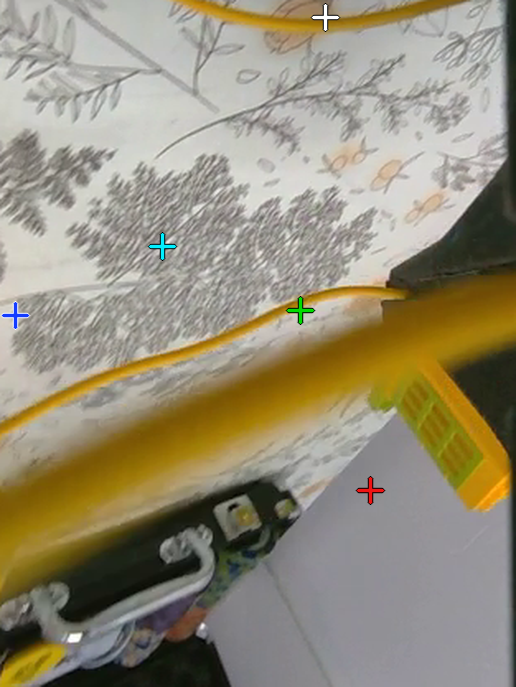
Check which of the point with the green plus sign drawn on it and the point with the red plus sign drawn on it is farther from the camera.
point with the red plus sign drawn on it
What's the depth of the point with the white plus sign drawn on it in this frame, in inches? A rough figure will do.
7
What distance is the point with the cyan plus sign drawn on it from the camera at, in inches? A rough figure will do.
9
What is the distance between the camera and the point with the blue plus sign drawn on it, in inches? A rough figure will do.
8
